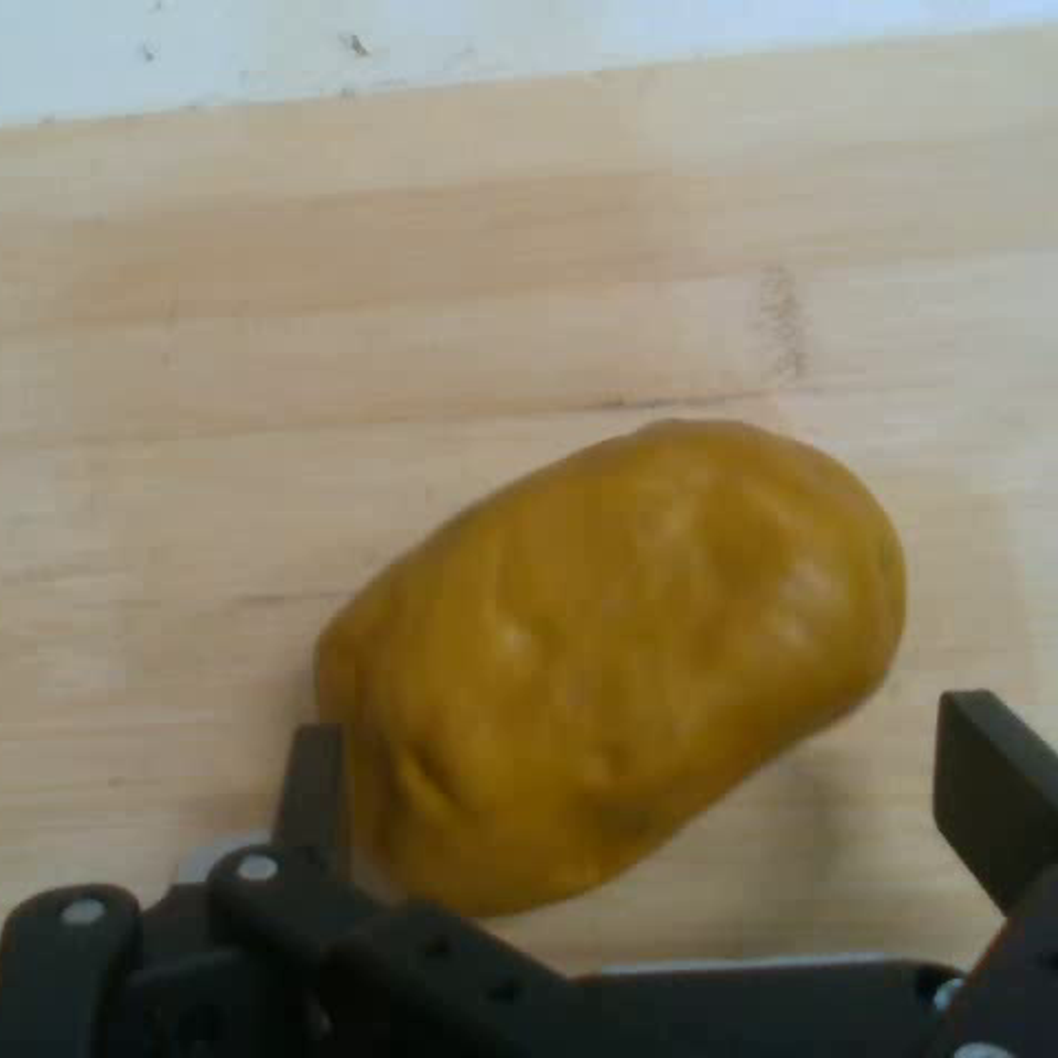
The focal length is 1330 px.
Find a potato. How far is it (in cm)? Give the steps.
Pixel: (677, 600)
Endpoints: (492, 496), (710, 801)
Span in pixels = sqrt((710 - 492)^2 + (801 - 496)^2) = 375 px
Physical span: about 5.2 cm
Distance = focal length * physical span / span in pixels = 1330 * 5.2 / 375 = 18.4 cm
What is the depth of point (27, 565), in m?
0.25
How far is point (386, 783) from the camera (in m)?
0.19
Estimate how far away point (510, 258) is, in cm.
25.3
